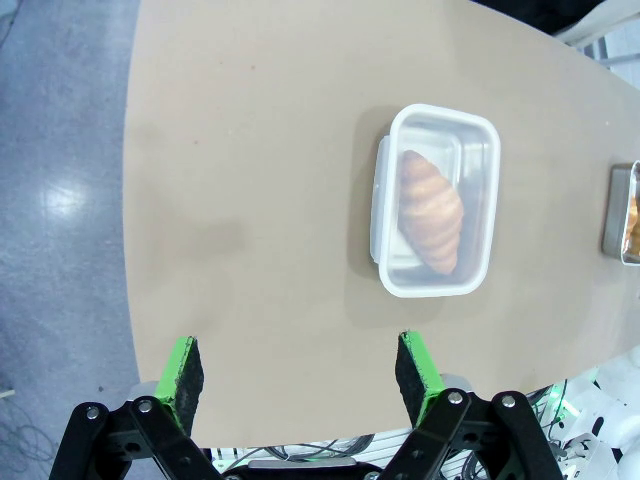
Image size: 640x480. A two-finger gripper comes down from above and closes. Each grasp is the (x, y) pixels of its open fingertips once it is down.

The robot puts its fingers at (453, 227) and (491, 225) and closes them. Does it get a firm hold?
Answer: Yes

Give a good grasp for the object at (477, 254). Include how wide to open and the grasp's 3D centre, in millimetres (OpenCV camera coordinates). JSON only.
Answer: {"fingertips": [[442, 135], [447, 102]], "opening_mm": 41, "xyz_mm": [156, -152, 390]}

